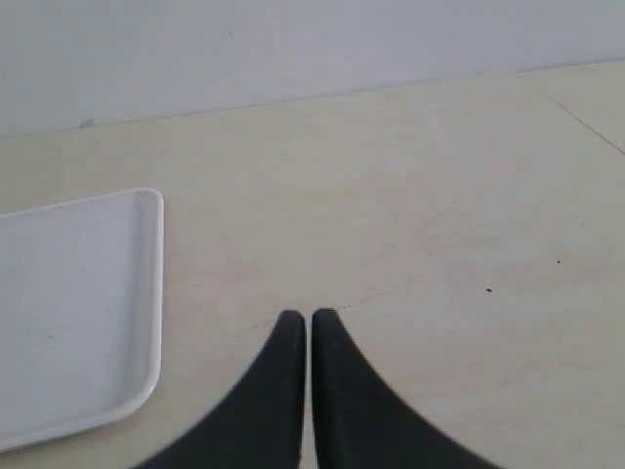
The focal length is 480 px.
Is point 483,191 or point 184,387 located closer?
point 184,387

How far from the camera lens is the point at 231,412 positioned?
0.073 m

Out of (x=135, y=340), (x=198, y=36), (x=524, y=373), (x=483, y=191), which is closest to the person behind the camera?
(x=524, y=373)

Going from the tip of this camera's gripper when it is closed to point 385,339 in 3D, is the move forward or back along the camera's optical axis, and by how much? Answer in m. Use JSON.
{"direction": "forward", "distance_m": 0.193}

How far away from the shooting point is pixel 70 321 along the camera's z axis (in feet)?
1.158

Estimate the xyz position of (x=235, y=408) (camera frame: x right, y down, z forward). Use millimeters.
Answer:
(-12, 30, 74)

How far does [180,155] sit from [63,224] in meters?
0.148

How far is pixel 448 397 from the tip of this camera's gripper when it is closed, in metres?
0.189

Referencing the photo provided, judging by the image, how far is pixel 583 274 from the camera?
1.131 feet

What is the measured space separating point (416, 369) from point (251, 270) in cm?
15.1

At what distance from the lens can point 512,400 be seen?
27.2 cm

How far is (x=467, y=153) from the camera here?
49.5cm

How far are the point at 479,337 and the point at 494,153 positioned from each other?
0.242m

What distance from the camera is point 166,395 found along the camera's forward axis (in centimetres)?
29.6

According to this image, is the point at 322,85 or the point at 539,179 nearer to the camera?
the point at 539,179

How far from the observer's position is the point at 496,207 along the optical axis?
41.7 cm

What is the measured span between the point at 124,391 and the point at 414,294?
0.659 ft

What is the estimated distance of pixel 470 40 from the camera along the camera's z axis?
625 mm

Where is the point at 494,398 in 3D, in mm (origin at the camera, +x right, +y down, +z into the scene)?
(103, 103, 274)

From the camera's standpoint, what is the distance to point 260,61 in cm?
60.8

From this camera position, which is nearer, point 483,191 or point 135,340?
point 135,340

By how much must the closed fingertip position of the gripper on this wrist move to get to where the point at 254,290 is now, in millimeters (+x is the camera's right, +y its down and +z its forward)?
(-42, 25, 241)

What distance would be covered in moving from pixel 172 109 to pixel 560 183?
18.28 inches

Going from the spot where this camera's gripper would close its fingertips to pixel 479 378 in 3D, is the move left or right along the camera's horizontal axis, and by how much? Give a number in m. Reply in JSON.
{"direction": "right", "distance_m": 0.099}

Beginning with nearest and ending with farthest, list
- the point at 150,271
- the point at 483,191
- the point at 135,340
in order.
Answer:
the point at 135,340, the point at 150,271, the point at 483,191

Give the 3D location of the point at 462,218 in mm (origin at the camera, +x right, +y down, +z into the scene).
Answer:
(128, 3, 409)

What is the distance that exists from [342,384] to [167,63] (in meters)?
0.586
